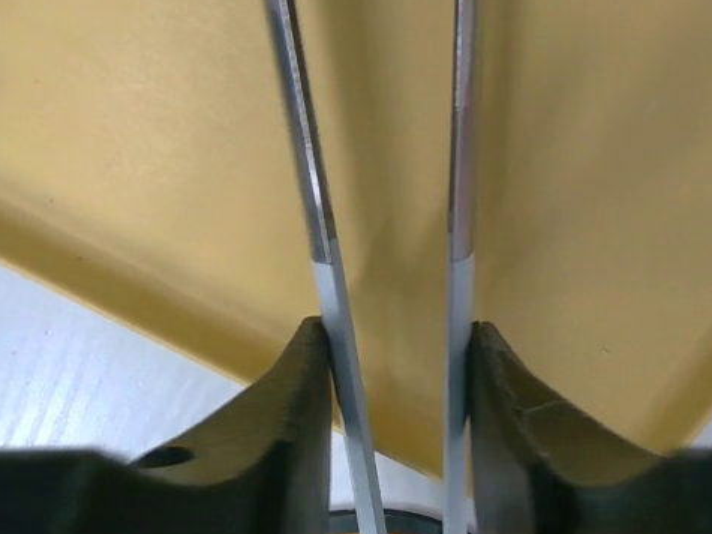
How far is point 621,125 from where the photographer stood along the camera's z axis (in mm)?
144

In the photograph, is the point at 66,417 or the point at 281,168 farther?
the point at 66,417

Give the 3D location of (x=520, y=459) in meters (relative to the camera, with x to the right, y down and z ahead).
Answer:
(0.019, 0.022, 0.072)

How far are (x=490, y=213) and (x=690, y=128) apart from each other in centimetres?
5.0

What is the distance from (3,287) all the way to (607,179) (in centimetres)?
15.5

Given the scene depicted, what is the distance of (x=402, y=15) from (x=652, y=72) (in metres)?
0.06

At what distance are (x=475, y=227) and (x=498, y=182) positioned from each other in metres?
0.01

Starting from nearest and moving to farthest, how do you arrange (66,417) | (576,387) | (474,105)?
1. (474,105)
2. (576,387)
3. (66,417)

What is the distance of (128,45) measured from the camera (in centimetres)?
14.9

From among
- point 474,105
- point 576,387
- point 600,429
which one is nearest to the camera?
point 600,429

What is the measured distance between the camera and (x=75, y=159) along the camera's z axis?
0.523 ft

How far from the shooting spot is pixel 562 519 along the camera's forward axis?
0.04m

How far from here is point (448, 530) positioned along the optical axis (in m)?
0.18

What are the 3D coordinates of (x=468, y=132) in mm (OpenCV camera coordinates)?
(26, -30, 145)

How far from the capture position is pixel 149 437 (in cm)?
18.7

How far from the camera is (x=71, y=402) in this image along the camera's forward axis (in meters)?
0.19

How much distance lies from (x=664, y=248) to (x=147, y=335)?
128mm

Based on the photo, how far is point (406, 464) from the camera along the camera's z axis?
173 mm

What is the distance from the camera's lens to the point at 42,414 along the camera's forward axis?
0.19 metres

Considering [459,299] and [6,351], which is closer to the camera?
[459,299]

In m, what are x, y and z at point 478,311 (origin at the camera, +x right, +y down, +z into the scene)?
(0.032, 0.011, 0.163)

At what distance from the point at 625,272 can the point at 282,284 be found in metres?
0.09

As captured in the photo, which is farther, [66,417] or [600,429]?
[66,417]
